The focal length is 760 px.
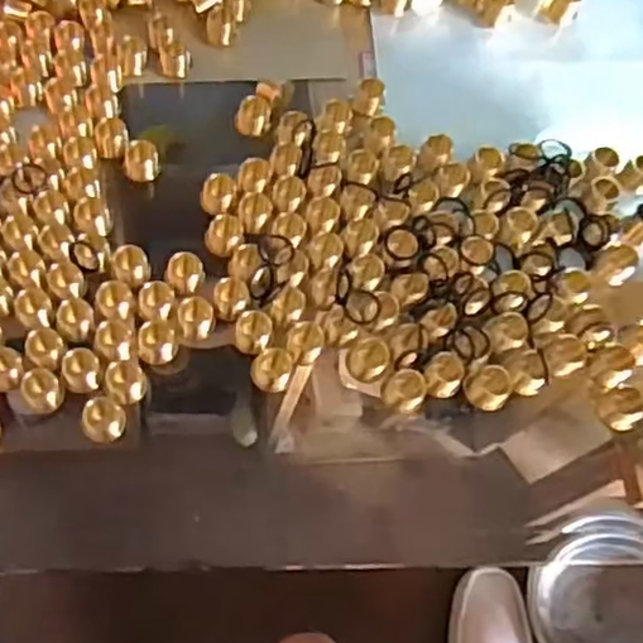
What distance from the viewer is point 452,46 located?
0.511m

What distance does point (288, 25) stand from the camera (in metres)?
0.529

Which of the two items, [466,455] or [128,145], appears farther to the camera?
[466,455]

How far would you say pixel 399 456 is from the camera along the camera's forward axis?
88.1 centimetres

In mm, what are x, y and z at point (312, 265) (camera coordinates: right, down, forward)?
(-8, -30, 414)

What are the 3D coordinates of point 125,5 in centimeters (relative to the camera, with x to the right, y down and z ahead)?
(-12.6, -20.1, 46.3)

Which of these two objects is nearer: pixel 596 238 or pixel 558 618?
pixel 596 238

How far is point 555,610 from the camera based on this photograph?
85.9cm

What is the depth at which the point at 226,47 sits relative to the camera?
48.4 cm

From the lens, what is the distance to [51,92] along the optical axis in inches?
16.70

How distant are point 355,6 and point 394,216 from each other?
16.7cm

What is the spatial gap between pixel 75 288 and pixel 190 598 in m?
0.555

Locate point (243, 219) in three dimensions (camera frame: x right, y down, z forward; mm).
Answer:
(-46, -57, 417)

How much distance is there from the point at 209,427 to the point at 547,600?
396 mm

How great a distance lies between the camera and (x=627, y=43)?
1.741ft

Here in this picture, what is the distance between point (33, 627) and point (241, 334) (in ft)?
1.799

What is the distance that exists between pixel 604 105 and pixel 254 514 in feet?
1.817

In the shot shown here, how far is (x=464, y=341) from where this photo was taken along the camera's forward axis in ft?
1.316

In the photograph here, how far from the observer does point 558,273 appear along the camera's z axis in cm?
43.1

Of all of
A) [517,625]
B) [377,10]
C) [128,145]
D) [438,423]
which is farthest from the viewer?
[438,423]

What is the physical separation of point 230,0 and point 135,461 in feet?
1.798

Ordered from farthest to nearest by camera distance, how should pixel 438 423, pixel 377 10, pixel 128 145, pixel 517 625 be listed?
pixel 438 423, pixel 517 625, pixel 377 10, pixel 128 145
